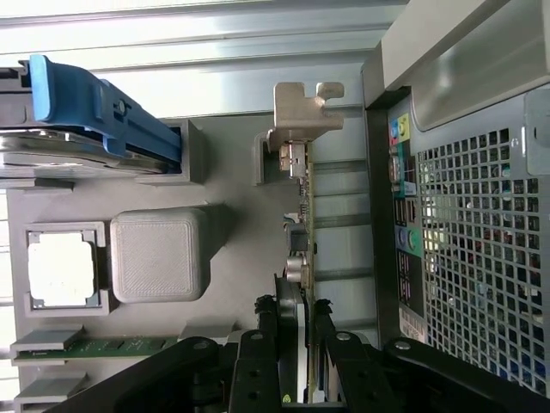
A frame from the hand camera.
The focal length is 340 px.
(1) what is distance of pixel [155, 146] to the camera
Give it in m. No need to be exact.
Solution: Depth: 0.16 metres.
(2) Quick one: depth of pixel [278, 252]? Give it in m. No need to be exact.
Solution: Looks like 0.25 metres.
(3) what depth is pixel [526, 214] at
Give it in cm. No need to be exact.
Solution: Around 11 centimetres.
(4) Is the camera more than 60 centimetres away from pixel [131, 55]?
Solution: no
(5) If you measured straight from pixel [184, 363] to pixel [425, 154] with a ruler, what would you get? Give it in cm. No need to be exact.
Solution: I get 16 centimetres.
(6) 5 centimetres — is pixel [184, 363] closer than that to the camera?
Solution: no
